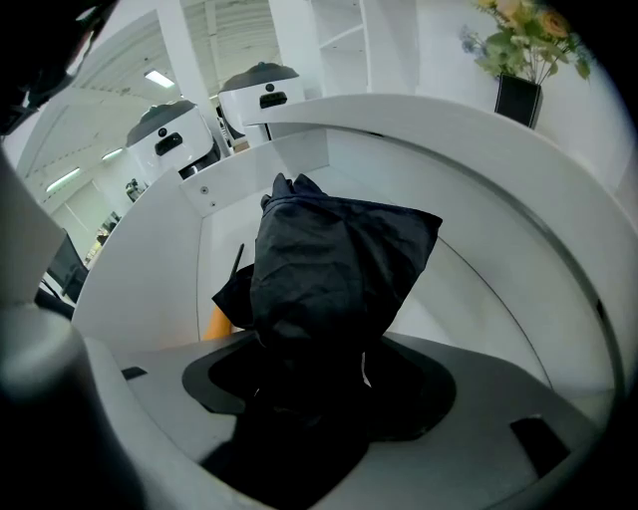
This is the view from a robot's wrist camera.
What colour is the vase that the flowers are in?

Black

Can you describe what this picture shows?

A bundle of dark fabric sits on a grey surface inside a curved white enclosure, with white machines and a vase of flowers in the background.

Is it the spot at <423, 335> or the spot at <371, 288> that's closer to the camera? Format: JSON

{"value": "spot at <371, 288>"}

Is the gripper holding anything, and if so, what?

Nothing that can be clearly seen

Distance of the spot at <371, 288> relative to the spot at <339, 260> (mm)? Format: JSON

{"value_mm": 24}

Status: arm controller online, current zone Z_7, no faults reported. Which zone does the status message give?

The status message gives zone Z_7.

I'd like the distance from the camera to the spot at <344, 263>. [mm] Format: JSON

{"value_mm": 77}

